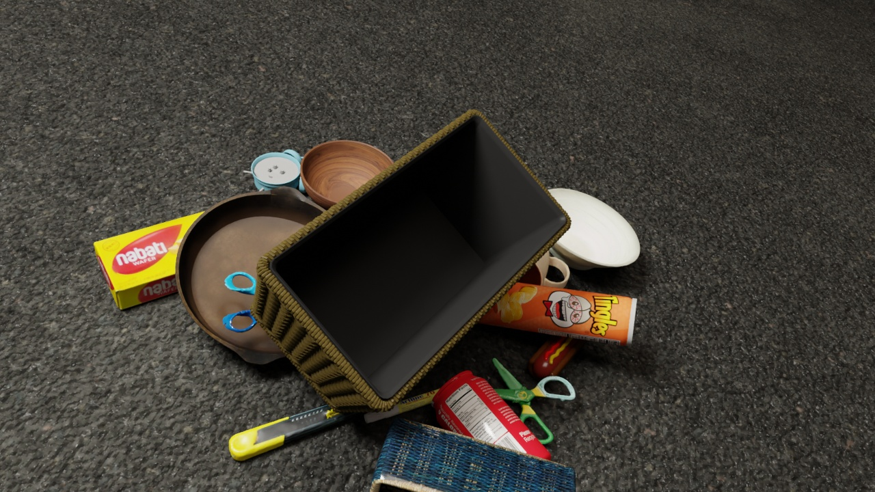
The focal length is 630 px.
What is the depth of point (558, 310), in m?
0.797
